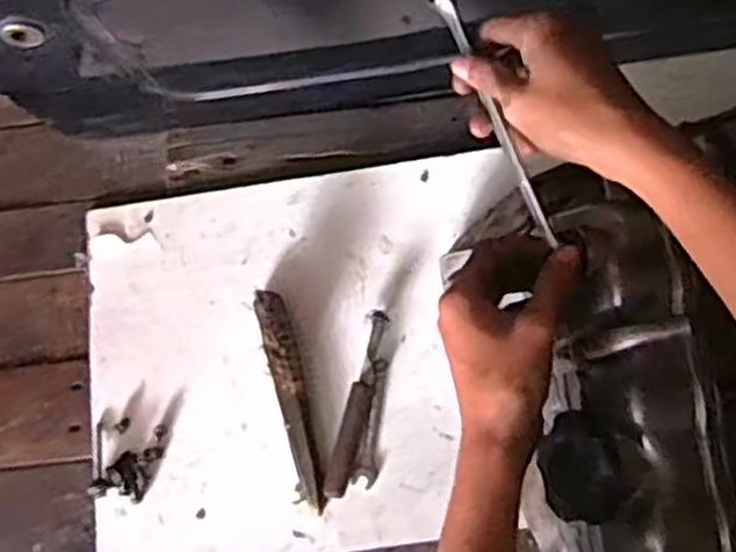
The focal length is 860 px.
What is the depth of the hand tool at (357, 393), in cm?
79.1
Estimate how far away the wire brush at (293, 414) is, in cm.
79.0
